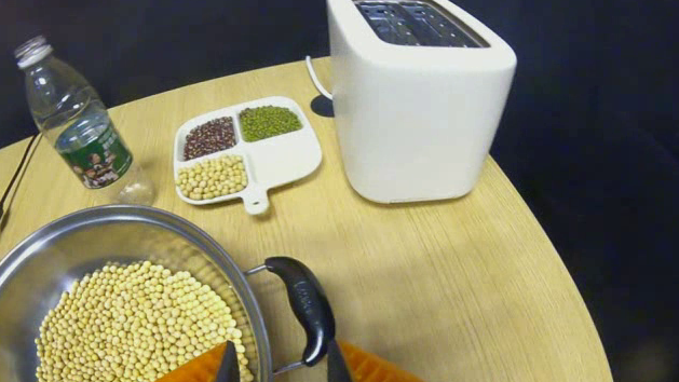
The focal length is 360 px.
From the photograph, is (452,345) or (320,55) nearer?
(452,345)

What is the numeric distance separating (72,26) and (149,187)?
379 millimetres

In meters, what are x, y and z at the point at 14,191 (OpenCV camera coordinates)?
(-0.471, -0.014, 0.362)

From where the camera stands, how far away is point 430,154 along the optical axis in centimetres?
28.0

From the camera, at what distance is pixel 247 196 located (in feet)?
1.02

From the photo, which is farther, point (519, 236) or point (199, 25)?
point (199, 25)

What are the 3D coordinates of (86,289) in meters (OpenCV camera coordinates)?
(-0.218, 0.096, 0.243)

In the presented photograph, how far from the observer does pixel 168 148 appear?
413 millimetres

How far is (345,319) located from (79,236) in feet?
0.75

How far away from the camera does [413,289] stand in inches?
10.51

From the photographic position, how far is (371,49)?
0.23 meters

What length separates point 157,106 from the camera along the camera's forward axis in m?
0.49

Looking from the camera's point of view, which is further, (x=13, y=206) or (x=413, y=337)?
(x=13, y=206)

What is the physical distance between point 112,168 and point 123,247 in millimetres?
86

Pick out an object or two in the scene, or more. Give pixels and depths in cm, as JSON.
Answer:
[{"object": "white toaster", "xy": [416, 97], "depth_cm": 23.8}, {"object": "white divided dish", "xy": [275, 162], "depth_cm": 35.6}, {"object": "wooden table", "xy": [448, 297], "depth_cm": 26.1}, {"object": "plastic bottle", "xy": [79, 124], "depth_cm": 22.9}]

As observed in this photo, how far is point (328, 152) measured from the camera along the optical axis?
38.7 centimetres

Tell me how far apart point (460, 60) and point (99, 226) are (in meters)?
0.30

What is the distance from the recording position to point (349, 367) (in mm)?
118
